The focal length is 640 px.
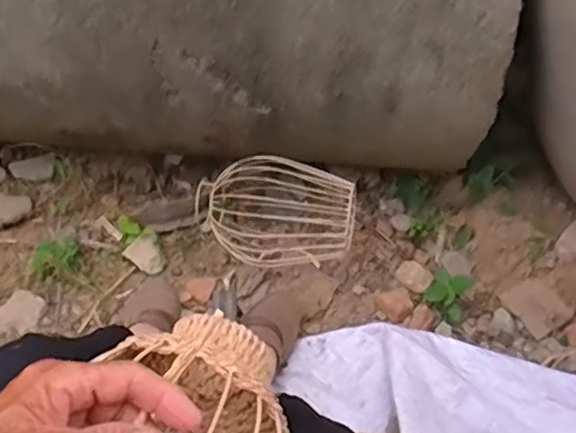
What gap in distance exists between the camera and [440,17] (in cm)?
88.4

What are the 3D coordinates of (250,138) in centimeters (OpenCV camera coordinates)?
(-6.0, -12.3, 100.9)

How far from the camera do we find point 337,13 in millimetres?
877

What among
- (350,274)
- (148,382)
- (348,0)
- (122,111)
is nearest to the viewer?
(148,382)

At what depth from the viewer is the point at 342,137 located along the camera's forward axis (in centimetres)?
98.2

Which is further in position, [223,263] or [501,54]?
[223,263]

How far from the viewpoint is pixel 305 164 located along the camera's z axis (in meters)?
1.046

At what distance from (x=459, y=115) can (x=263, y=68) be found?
299 millimetres

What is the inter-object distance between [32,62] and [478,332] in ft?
2.661

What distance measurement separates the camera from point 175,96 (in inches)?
36.82

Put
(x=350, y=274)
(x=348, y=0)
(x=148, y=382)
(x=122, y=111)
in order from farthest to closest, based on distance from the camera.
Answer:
1. (x=350, y=274)
2. (x=122, y=111)
3. (x=348, y=0)
4. (x=148, y=382)

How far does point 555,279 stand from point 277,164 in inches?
20.55

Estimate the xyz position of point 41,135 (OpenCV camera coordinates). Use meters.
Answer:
(-0.396, -0.130, 1.012)

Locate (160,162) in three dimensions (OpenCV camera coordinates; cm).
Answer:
(-23.7, -10.0, 117.5)

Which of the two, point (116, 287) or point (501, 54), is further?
point (116, 287)

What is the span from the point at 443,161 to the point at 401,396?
37.1 centimetres

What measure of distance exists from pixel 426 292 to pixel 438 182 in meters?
0.247

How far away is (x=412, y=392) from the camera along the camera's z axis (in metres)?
0.911

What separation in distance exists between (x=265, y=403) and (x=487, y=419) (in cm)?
61.3

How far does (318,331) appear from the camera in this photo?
40.16 inches

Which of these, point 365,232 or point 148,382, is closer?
point 148,382

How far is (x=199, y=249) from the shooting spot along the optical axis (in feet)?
3.638

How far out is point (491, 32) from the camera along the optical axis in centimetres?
89.0
